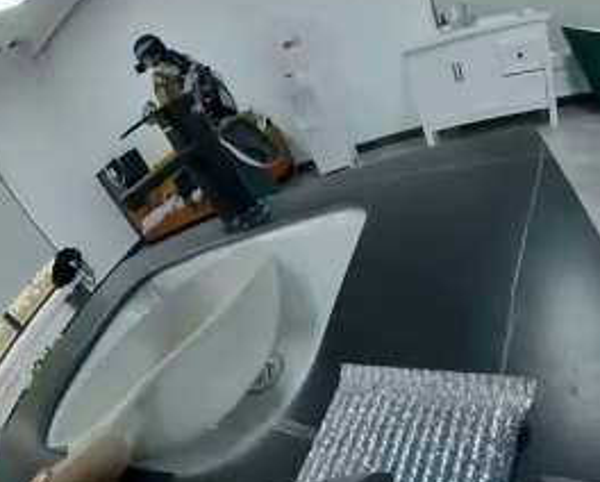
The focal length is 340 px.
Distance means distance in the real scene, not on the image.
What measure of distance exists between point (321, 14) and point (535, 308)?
3270mm

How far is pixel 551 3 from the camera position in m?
2.05

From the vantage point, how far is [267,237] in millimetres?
453

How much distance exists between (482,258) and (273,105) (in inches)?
137.24

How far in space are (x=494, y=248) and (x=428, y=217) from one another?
0.278ft

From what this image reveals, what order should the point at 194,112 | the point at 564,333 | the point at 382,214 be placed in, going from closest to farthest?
the point at 564,333
the point at 382,214
the point at 194,112

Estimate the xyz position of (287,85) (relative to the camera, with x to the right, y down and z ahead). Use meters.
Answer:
(-0.159, -1.275, 2.949)

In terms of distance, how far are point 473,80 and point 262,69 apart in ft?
6.26

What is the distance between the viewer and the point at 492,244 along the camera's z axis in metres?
0.21

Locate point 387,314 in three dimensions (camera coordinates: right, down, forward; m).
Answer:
(0.053, 0.047, 0.212)

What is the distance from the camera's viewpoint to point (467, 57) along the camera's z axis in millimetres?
2087

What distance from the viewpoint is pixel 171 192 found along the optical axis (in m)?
4.00

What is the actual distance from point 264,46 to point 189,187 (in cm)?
144.0

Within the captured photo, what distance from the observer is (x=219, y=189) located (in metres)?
0.51

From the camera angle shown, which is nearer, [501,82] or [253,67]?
[501,82]

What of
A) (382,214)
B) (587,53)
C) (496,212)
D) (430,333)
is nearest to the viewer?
(430,333)

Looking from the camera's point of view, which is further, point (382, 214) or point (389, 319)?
point (382, 214)

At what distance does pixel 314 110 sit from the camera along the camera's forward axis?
298.1cm

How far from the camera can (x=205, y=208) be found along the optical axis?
352.0cm

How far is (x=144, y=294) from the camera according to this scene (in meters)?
0.59

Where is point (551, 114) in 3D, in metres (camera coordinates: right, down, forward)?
(1.694, -1.022, 2.022)

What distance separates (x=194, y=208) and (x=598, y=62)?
11.633ft

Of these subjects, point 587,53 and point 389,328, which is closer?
point 389,328
